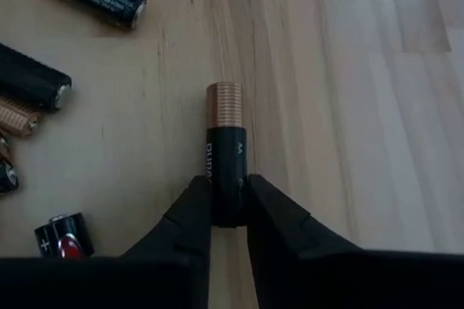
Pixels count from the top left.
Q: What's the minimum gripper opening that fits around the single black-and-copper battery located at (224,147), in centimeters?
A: 1.3 cm
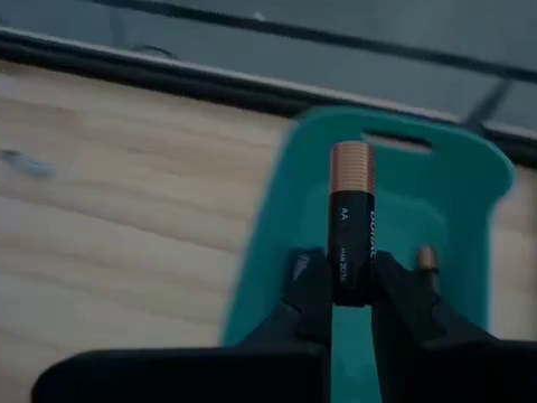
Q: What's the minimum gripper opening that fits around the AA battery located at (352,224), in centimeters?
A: 1.4 cm
